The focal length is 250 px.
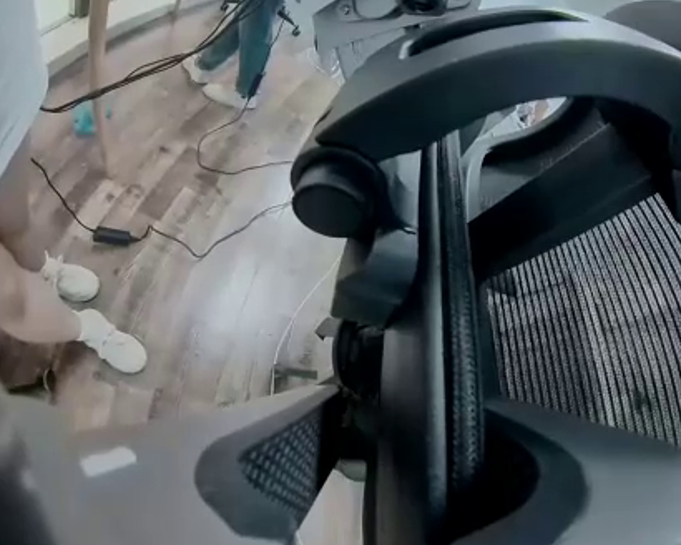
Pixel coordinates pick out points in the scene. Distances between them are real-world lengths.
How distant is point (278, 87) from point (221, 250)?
1.267m

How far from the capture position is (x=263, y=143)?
130.1cm

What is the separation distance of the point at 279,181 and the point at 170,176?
522 mm

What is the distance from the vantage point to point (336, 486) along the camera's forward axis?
0.863 metres

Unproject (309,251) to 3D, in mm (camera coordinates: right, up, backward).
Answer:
(-151, 101, -1234)

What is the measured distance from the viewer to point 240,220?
1.106m

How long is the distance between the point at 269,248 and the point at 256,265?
0.336 feet

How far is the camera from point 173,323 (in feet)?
2.779

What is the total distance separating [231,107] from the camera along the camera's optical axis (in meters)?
1.269

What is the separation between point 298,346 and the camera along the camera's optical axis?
104.6 centimetres

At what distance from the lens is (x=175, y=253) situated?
92.5cm

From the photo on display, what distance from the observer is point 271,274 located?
3.601 ft

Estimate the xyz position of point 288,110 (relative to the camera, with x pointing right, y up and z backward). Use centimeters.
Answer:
(-37.5, 104.3, -148.5)

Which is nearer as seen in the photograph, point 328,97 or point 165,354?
point 165,354

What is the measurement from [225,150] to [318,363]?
1.108 meters

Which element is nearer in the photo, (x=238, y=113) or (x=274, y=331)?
(x=274, y=331)

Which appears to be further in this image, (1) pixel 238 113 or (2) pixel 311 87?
(2) pixel 311 87

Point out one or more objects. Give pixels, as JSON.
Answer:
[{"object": "mesh", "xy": [643, 336]}]
